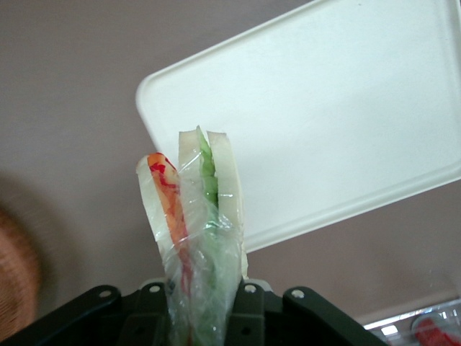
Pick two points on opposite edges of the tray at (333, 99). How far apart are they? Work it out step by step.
True span ≈ 26.7 cm
Edges: (284, 15), (354, 215)
Apparent span = √((354 − 284)² + (215 − 15)²) = 212 px
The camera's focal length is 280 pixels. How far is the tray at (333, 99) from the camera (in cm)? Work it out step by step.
Distance from the camera = focal length × true span / apparent span = 280 × 26.7 / 212 = 35.3 cm
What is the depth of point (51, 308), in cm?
44.2
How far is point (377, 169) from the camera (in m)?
0.36
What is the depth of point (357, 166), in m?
0.36
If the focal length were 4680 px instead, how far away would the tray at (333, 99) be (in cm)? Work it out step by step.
Distance from the camera = focal length × true span / apparent span = 4680 × 26.7 / 212 = 589.4 cm
